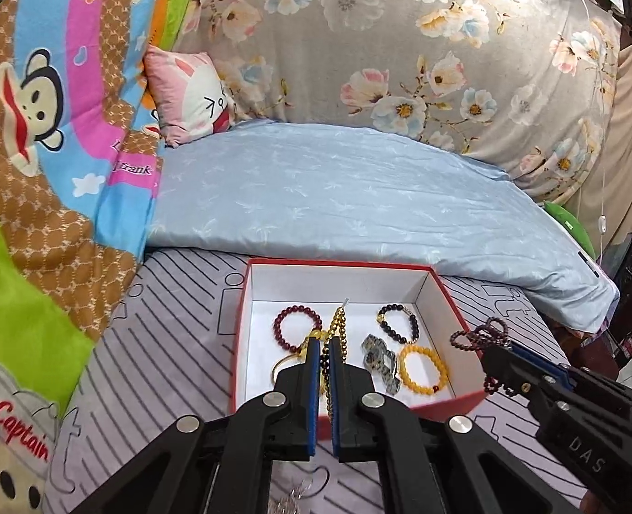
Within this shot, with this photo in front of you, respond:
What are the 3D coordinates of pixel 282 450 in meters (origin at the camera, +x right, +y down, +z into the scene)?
(-0.010, 0.053, 0.064)

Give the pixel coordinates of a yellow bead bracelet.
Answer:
(424,370)

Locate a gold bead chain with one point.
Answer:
(338,329)

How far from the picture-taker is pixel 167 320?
0.957 ft

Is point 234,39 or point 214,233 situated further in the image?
point 234,39

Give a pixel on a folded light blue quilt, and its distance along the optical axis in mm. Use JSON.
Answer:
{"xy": [347, 194], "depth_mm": 561}

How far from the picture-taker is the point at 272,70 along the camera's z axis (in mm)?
877

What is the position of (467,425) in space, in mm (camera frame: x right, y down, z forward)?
(41, 45, 58)

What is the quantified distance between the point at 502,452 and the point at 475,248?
496 millimetres

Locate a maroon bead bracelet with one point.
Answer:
(297, 328)

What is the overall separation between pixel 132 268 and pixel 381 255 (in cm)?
36.9

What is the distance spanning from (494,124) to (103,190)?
1.319m

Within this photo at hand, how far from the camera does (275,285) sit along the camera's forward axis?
0.330 meters

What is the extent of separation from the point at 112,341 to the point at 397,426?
0.318 m

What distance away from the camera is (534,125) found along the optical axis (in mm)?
827

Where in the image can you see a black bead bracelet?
[399, 324]

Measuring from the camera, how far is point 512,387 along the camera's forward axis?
0.110 m

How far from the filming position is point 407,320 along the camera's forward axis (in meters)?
0.342

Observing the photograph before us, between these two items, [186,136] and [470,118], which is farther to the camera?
[470,118]

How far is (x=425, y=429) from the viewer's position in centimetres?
6.8

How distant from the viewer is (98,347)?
237mm

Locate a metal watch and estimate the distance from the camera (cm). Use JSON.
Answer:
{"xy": [381, 356], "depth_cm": 28.0}

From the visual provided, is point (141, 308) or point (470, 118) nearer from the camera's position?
point (141, 308)
